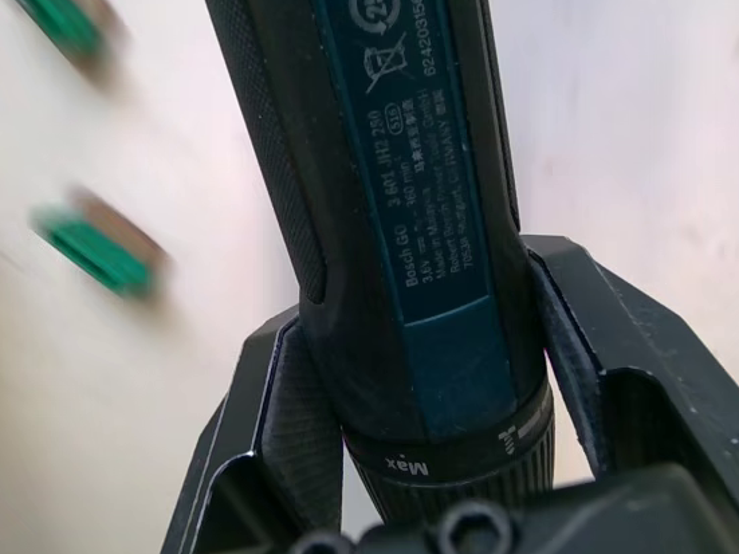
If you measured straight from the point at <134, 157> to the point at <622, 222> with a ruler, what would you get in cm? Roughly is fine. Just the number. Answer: 14
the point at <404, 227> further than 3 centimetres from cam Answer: yep
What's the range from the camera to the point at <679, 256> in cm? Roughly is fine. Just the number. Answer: 13
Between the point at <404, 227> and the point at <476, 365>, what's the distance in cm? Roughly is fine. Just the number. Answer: 2
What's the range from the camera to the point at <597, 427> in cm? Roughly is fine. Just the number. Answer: 6
